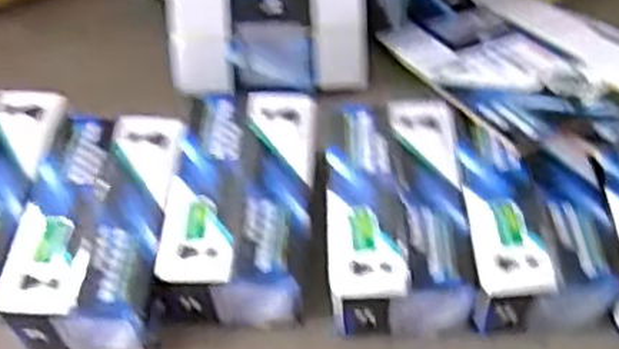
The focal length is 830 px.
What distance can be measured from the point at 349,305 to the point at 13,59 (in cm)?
109.3

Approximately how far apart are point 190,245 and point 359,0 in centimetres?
68.7

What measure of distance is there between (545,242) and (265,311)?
49.8 cm

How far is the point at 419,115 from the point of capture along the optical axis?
1.57 metres

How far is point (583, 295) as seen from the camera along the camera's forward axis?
1393 millimetres

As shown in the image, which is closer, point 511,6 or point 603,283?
point 603,283

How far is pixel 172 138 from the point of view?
1.53 m

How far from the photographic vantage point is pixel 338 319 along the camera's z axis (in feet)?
4.76

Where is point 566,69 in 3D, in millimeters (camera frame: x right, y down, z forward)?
(502, -204, 1569)

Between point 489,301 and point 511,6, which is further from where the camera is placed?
point 511,6

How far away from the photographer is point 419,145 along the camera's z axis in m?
1.55

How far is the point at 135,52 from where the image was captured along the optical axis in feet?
6.28

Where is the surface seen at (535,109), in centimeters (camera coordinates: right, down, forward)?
(41.8, -12.0, 149.8)

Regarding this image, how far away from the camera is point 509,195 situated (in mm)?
1515

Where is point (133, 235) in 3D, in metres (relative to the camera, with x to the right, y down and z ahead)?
(-0.294, 0.101, 1.437)

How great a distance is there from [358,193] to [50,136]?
57.4 centimetres

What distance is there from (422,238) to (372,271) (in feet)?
0.42

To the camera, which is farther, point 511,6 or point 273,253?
point 511,6

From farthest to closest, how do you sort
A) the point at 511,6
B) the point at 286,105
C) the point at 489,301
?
the point at 511,6, the point at 286,105, the point at 489,301

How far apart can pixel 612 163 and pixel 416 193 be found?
1.161 ft

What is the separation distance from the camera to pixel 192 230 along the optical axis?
142.5cm

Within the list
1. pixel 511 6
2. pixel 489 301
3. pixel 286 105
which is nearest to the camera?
pixel 489 301

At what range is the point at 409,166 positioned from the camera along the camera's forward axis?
153.2 centimetres
